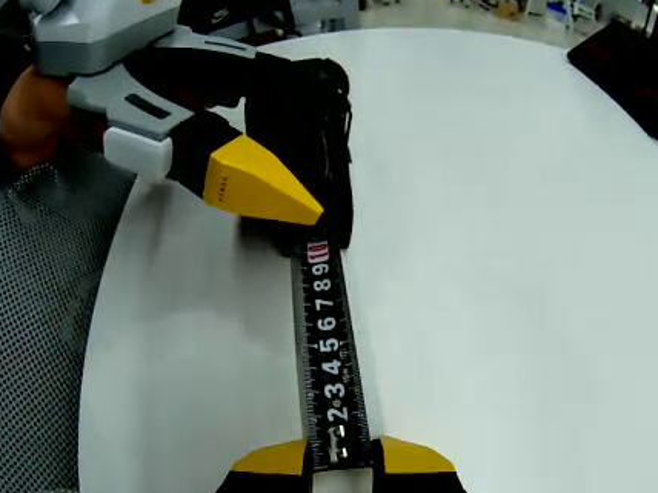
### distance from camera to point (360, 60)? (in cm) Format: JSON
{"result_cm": 31.8}

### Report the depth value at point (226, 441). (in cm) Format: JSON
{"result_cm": 12.2}

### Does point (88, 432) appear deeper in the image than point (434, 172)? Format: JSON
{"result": false}

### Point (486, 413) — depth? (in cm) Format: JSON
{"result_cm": 11.6}

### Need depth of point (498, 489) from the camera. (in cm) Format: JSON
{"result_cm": 9.5}

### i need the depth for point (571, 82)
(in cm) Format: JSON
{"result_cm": 27.5}

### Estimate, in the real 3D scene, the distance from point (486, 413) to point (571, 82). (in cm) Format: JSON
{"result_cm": 38.9}

